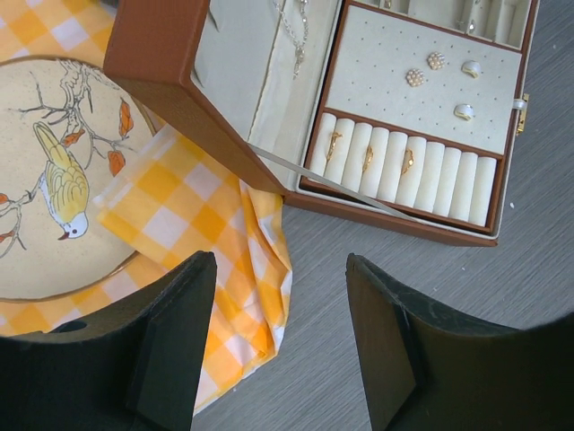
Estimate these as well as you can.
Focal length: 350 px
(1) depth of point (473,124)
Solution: 276 millimetres
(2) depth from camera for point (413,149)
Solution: 271 millimetres
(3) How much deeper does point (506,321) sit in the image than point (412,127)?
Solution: 60 millimetres
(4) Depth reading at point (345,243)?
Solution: 325 millimetres
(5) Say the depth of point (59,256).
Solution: 291 millimetres
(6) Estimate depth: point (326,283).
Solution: 320 millimetres
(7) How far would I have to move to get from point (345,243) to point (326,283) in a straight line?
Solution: 40 millimetres
